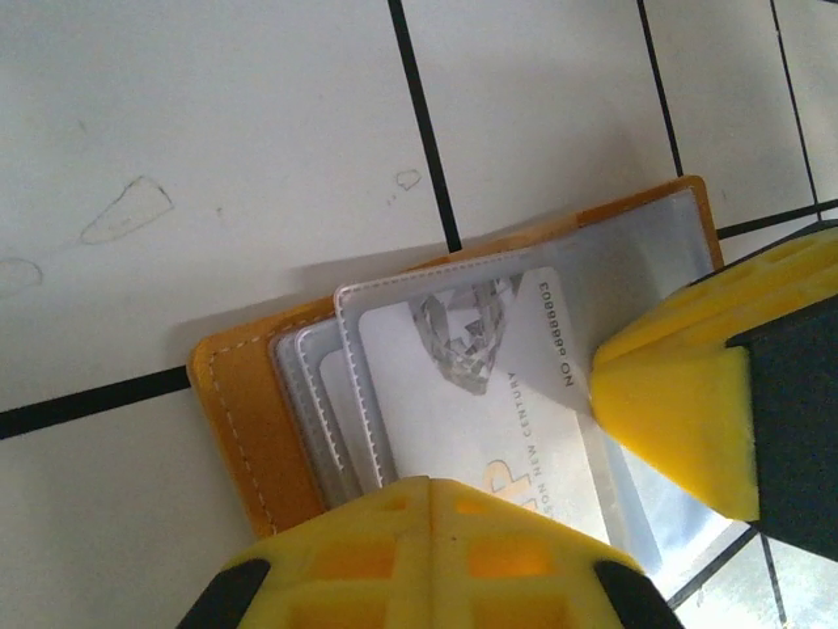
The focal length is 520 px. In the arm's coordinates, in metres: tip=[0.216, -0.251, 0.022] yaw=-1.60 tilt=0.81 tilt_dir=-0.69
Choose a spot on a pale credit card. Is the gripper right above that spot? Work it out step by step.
Pale credit card: at (445, 393)
Spot straight below the gripper: (386, 493)
Gap right in the image ≈ 0.006 m
Gap up in the image ≈ 0.020 m
Image right, in the arm's axes = (cos(yaw), sin(yaw)) = (cos(-1.60), sin(-1.60)) = (-0.029, -1.000)
Image up, in the arm's axes = (-sin(yaw), cos(yaw)) = (1.000, -0.029)
Move = gap right × image right + gap up × image up = 0.006 × (-0.029, -1.000) + 0.020 × (1.000, -0.029) = (0.020, -0.007) m
Goal = tip + move = (0.216, -0.251) + (0.020, -0.007) = (0.236, -0.258) m
Distance to move = √(0.020² + (-0.007)²) = 0.021 m
Lined up (within 0.02 m)? 0.021 ≥ 0.02, so no
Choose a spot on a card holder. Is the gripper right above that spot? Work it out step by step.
Card holder: at (242, 408)
Spot straight below the gripper: (386, 493)
Gap right in the image ≈ -0.031 m
Gap up in the image ≈ 0.018 m
Image right, in the arm's axes = (cos(yaw), sin(yaw)) = (cos(-1.60), sin(-1.60)) = (-0.029, -1.000)
Image up, in the arm's axes = (-sin(yaw), cos(yaw)) = (1.000, -0.029)
Move = gap right × image right + gap up × image up = -0.031 × (-0.029, -1.000) + 0.018 × (1.000, -0.029) = (0.019, 0.030) m
Goal = tip + move = (0.216, -0.251) + (0.019, 0.030) = (0.235, -0.221) m
Distance to move = √(0.019² + 0.030²) = 0.036 m
Lined up (within 0.02 m)? 0.036 ≥ 0.02, so no
